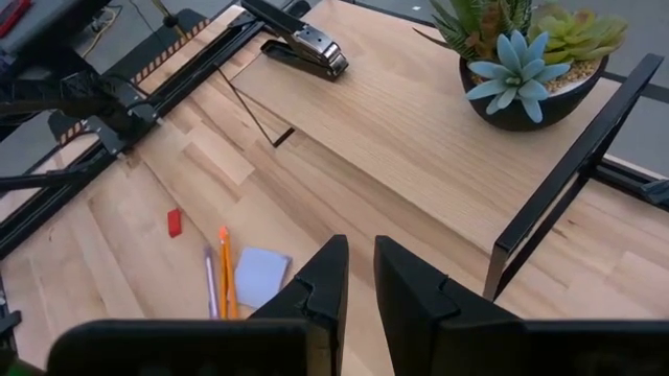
Compute the x-y correction (end-effector frame, no approach) needed to point the gripper at the notepad.
left: 10.8 cm, then down: 21.0 cm
Ignoring left-right and up-down, how far ahead of the fingers along the gripper's axis is the notepad?
30.3 cm
